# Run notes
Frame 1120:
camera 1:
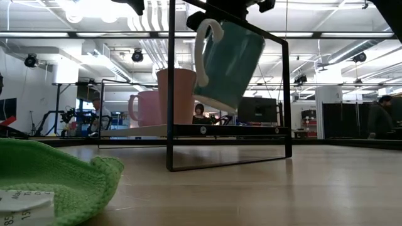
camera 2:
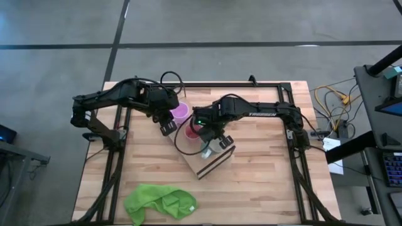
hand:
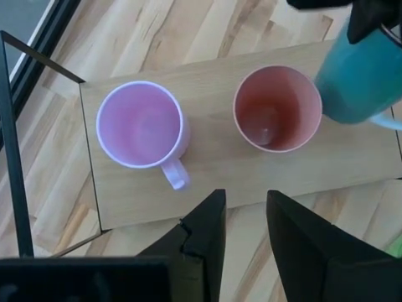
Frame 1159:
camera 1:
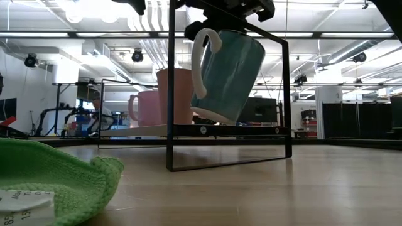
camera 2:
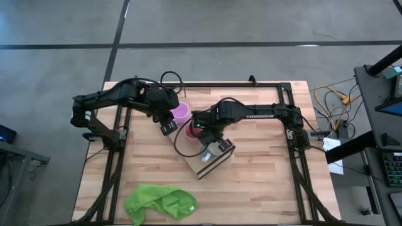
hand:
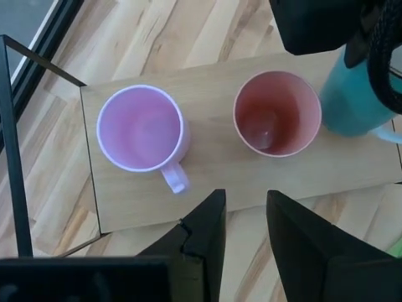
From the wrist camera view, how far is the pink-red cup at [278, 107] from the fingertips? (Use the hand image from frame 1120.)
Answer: 256 millimeters from the fingertips.
